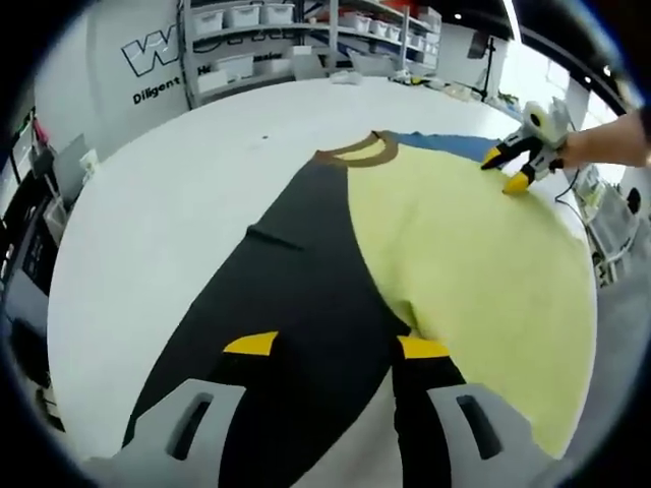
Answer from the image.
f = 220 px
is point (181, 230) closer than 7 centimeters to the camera nope
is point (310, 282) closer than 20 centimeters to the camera yep
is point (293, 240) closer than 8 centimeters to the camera nope
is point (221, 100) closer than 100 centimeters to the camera yep
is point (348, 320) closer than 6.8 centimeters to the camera nope
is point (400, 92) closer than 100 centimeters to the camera yep
